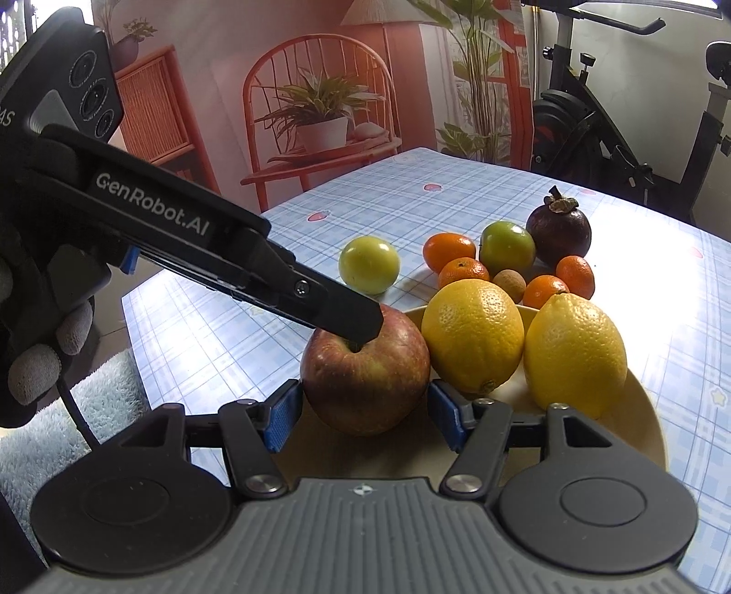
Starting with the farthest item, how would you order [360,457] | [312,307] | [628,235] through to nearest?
[628,235] → [360,457] → [312,307]

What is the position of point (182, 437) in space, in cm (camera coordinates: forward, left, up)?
(6.8, 4.3, -3.2)

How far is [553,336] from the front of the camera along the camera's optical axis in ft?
0.48

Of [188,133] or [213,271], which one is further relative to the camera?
[188,133]

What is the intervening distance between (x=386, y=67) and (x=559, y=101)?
2.093ft

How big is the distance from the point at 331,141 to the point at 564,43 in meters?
0.90

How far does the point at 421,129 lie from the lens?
3.049ft

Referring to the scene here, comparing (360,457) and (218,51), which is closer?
(360,457)

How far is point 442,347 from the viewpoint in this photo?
167 millimetres

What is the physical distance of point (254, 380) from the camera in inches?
9.12

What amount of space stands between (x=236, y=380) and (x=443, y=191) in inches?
13.77

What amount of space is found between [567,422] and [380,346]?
0.249 ft

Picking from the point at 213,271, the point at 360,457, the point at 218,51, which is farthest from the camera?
the point at 218,51

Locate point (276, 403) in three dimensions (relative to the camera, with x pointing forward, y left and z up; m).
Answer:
(0.103, 0.027, -0.032)

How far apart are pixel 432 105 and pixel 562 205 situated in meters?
0.83

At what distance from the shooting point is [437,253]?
0.878 ft

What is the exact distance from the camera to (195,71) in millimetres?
650

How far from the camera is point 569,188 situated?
40.1 centimetres

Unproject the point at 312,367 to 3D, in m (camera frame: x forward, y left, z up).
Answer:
(0.135, 0.021, -0.026)

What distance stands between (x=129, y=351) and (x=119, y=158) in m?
0.33

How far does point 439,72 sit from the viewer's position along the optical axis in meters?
0.83

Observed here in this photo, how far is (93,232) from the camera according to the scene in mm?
87

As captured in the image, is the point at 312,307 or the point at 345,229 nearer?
the point at 312,307
